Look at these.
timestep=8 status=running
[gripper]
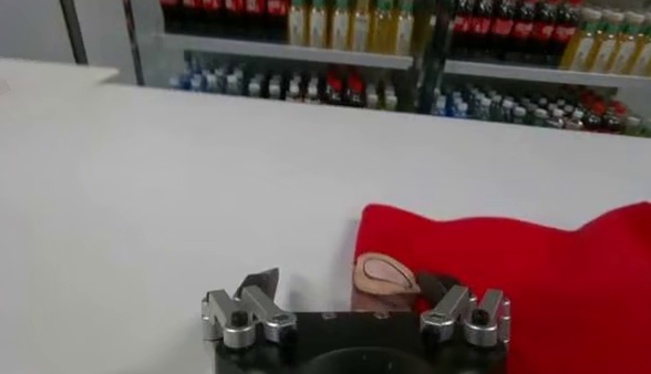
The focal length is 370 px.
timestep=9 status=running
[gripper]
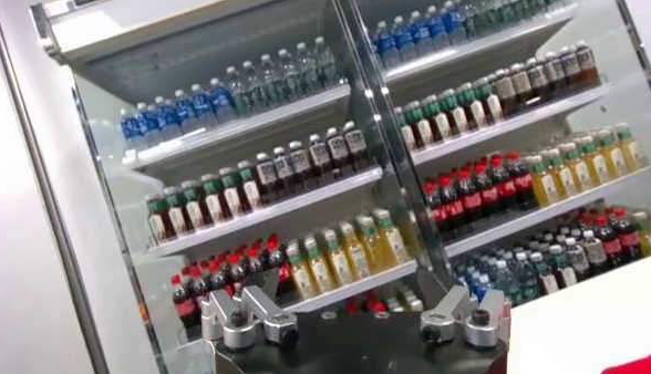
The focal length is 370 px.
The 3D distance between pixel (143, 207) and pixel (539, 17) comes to 171 cm.
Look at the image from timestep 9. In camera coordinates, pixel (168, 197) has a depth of 136 cm.
